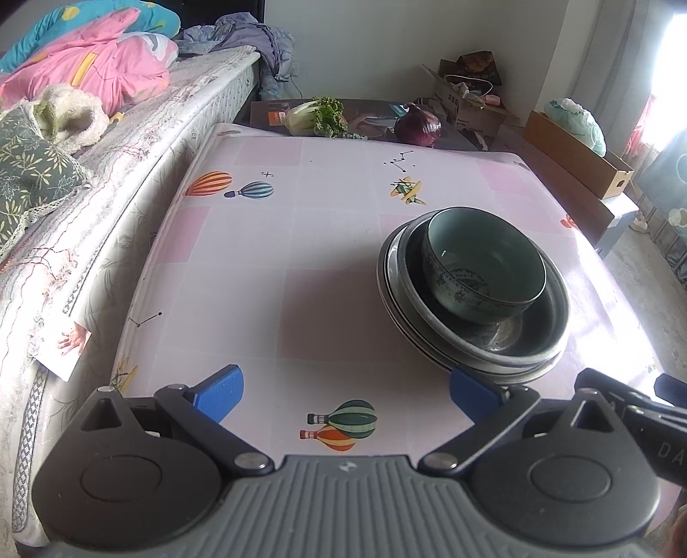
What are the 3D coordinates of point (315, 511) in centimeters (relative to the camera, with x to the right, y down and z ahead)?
(-0.5, 3.8, 4.7)

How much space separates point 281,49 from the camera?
45.60 inches

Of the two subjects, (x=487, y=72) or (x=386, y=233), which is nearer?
(x=386, y=233)

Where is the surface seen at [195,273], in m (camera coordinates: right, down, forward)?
(-0.150, -0.020, 0.294)

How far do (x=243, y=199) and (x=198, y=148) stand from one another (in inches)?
17.47

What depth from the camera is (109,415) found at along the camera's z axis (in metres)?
0.071

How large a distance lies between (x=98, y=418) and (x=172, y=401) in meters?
0.025

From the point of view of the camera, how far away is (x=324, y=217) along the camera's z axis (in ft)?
1.203

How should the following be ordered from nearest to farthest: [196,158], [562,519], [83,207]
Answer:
[562,519] → [83,207] → [196,158]

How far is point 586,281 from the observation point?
35.5 centimetres

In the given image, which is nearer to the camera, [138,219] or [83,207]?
[83,207]

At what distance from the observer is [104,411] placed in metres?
0.070

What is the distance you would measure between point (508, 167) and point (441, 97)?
137.1cm

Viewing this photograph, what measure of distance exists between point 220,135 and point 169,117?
118mm

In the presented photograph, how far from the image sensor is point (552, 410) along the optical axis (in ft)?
0.242

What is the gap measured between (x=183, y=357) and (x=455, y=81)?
1875 millimetres

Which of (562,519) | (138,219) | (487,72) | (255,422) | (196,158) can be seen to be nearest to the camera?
(562,519)

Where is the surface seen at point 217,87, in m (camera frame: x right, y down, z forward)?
(-0.346, -0.552, 0.679)

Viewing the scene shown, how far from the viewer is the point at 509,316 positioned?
0.234 metres

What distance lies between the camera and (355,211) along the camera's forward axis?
0.381 meters

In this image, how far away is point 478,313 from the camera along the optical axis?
233 mm

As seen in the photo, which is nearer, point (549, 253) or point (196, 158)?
point (549, 253)

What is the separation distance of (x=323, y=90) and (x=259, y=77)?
1.334 ft
